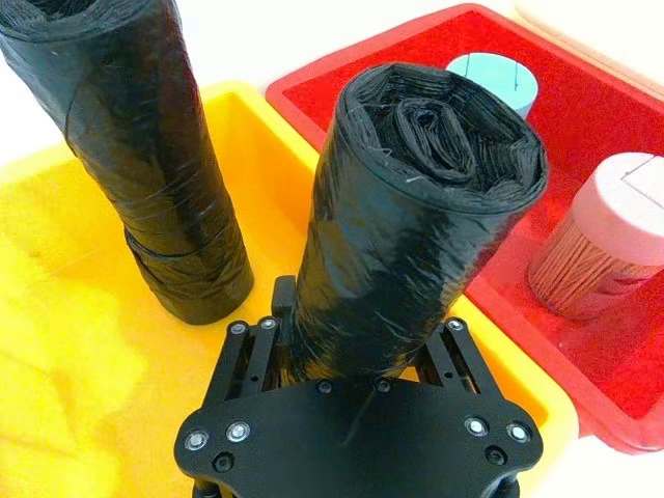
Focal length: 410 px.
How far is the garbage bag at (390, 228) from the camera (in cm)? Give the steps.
Real span ~ 4.1 cm
Opposite edges: (312, 214), (497, 247)
Apparent span = sqrt((497 - 312)**2 + (247 - 214)**2) = 188 px
Depth = focal length * real span / apparent span = 410 * 4.1 / 188 = 8.9 cm
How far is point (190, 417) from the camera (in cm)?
10.6
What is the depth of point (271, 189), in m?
0.254
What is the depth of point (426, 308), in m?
0.098
